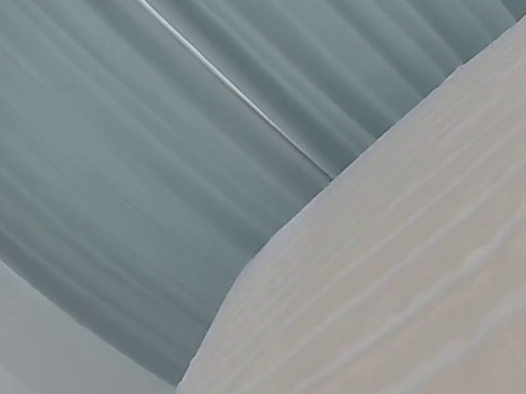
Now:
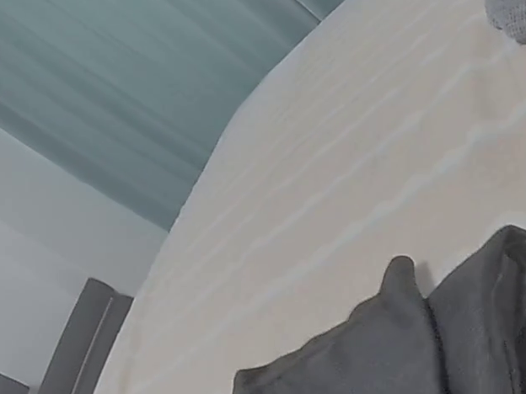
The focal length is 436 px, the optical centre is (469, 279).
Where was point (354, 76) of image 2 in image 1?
[385, 288]
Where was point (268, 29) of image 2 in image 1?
[278, 185]
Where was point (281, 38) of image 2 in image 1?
[292, 194]
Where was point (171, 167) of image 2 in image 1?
[175, 320]
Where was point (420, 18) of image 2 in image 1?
[471, 216]
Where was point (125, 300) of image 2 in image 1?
out of view
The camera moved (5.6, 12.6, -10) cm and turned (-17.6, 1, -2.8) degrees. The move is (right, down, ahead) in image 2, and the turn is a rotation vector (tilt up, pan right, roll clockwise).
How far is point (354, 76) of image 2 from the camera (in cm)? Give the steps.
In image 1: (385, 288)
Lens distortion: too large to triangulate
Estimated depth ~ 48.7 cm
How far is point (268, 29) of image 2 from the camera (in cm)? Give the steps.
In image 1: (278, 185)
Lens distortion: too large to triangulate
Estimated depth ~ 137.1 cm
